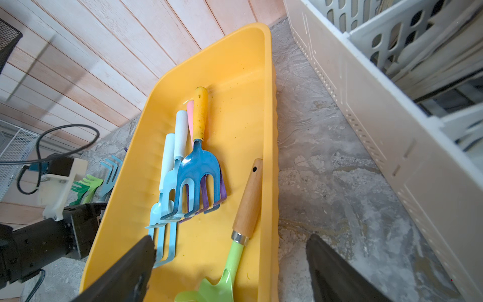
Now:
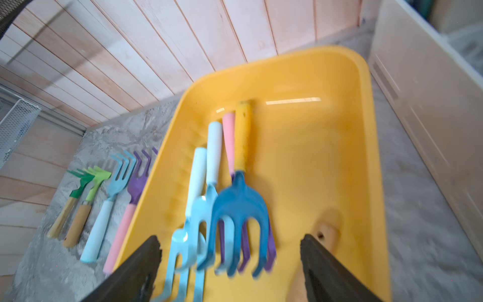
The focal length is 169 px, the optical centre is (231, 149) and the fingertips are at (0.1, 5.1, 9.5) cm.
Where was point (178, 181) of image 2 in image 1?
[153, 165]
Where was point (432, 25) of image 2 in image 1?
out of view
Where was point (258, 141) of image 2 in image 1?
[214, 118]
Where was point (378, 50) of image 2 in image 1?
[292, 23]
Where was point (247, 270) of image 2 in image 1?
[206, 218]
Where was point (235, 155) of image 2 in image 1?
[193, 129]
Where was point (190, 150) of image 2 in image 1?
[162, 138]
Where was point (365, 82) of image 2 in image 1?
[267, 42]
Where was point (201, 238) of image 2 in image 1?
[171, 203]
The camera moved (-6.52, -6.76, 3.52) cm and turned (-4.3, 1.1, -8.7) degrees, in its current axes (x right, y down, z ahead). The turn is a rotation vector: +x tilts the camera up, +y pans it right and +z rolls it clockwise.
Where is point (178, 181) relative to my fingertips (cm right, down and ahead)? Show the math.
Match in image 1: (153, 165)
Lens distortion: small
Corrected for the turn = (153, 165) rotated by (4.3, -1.1, 8.7) degrees = (149, 140)
Parallax in y = 140 - 181 = -41 px
Pixels from centre = 140 - 149 = -9 px
Depth = (focal length · move down - pixels from centre · move ahead) / parallax = (169 · (-6.76) - (-9) · 3.52) / (-41) = (-1142.44 - (-31.68)) / (-41) = -1110.76 / (-41) = 27.1 cm
Right of the camera ≈ -8.6 cm
Down from the camera ≈ 4.9 cm
Offset = (right, down, depth) - fingertips = (-8.6, 4.9, 27.1) - (0.1, 5.1, 9.5) = (-8.7, -0.2, 17.6) cm
Between the fingers? no
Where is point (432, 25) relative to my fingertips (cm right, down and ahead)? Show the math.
Match in image 1: out of view, so can't triangulate
Depth by eye ≈ 13.4 cm
Right of the camera ≈ 16.0 cm
Down from the camera ≈ -9.2 cm
Offset = (right, down, depth) - fingertips = (16.0, -9.2, 13.4) - (0.1, 5.1, 9.5) = (15.9, -14.3, 3.9) cm
Between the fingers? no
